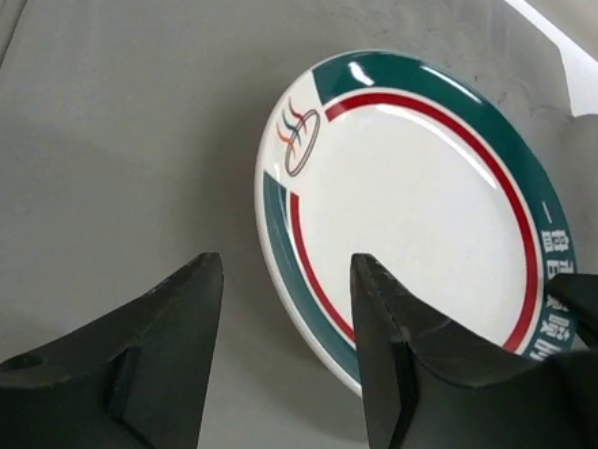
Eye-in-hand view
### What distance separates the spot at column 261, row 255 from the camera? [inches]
About 11 in from the camera.

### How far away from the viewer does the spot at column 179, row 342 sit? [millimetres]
The camera is 103 mm from the spot at column 179, row 342.

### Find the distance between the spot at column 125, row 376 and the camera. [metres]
0.07 m or so.

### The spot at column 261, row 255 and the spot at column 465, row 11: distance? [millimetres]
Approximately 300 mm.

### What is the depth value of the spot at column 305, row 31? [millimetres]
That's 331 mm.

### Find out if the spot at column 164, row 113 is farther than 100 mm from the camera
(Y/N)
Y.

